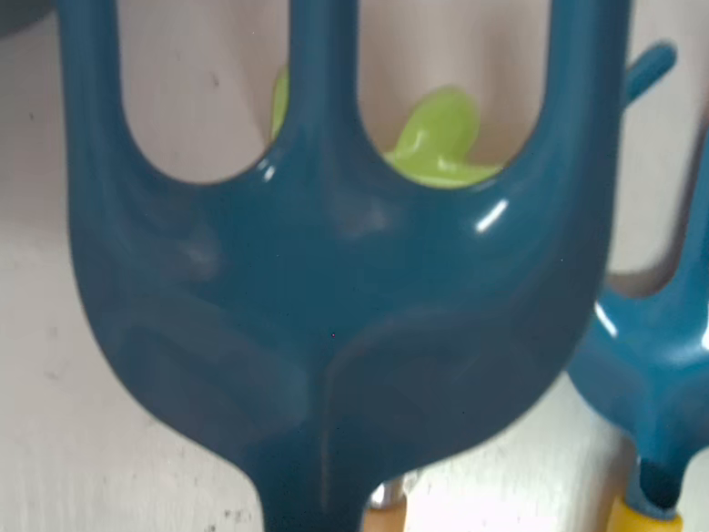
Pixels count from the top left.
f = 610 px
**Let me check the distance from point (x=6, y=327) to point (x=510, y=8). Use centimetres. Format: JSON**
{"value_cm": 15.1}

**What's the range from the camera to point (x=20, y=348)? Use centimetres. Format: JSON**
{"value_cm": 15.9}

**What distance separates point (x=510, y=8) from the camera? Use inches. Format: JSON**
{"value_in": 6.2}

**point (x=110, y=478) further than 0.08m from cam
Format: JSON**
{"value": true}

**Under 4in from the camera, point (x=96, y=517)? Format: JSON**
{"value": false}

